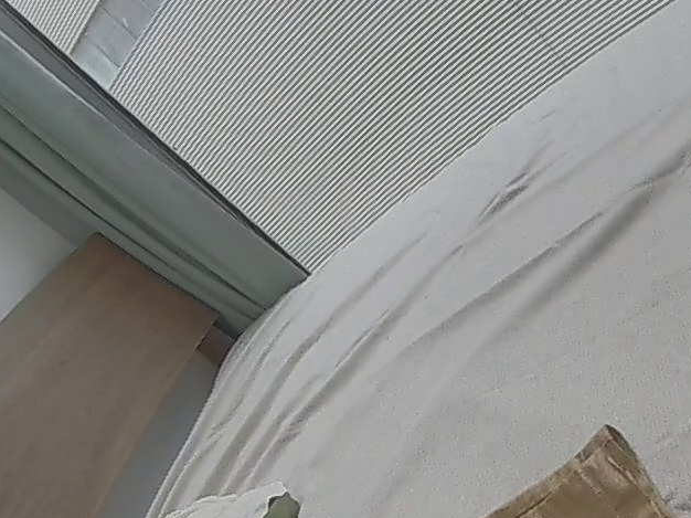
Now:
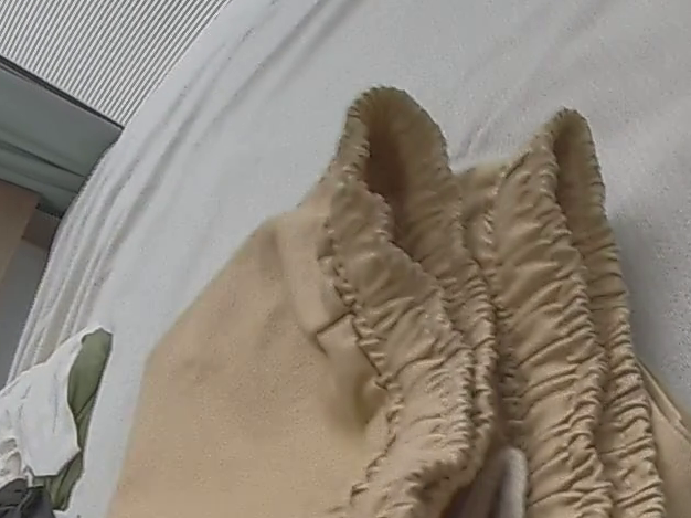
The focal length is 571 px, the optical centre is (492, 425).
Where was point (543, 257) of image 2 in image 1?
moved
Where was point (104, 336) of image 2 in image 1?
[291, 503]
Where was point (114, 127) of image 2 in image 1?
[299, 270]
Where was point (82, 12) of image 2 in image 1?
[287, 161]
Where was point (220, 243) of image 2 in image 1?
[433, 477]
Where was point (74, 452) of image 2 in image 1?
out of view
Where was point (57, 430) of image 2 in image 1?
out of view
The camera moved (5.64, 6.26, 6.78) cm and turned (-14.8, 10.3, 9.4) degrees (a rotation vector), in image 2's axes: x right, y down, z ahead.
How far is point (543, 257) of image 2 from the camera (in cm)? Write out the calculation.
Same point in image 1: it moved, so can't triangulate
Depth by eye ≈ 11.7 cm
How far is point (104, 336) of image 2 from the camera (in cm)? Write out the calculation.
Same point in image 1: (291, 503)
Lens distortion: too large to triangulate
Depth by eye ≈ 46.3 cm
